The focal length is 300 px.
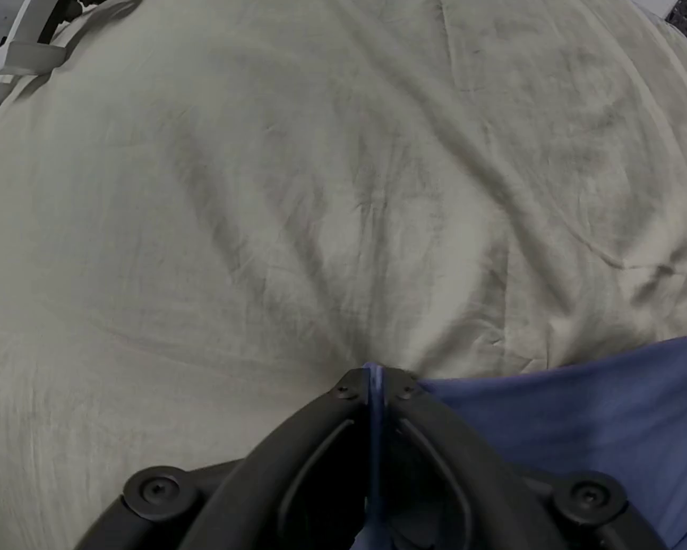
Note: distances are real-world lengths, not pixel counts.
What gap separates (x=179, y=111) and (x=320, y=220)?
110 mm

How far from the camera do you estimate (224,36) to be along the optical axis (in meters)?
0.156

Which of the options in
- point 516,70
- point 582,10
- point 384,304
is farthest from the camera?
point 582,10

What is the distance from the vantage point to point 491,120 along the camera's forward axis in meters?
0.133

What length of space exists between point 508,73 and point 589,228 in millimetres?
114

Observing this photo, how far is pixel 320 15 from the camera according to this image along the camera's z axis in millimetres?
160

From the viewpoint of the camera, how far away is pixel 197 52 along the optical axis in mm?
152

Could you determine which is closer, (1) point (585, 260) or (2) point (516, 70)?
(1) point (585, 260)

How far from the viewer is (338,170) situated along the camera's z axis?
0.124 meters

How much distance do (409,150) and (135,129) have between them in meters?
0.156

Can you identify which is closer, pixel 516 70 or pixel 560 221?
pixel 560 221

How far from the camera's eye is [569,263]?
0.369 feet

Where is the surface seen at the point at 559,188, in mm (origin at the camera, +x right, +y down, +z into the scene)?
(110, -42, 123)

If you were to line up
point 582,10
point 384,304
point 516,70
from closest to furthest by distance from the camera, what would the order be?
point 384,304 → point 516,70 → point 582,10

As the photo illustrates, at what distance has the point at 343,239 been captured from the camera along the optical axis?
11.6cm

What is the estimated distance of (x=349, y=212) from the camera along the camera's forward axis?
119mm

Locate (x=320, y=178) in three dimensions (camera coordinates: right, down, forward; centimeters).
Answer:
(-1.0, -4.1, 12.3)

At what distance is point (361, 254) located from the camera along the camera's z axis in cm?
11.4

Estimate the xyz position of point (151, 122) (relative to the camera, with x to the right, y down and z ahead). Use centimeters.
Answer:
(-11.3, -8.2, 13.7)

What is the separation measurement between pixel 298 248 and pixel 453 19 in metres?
0.212

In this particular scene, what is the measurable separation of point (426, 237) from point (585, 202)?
0.317ft

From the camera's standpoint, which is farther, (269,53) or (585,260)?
(269,53)

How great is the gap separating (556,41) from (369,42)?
18.3 centimetres
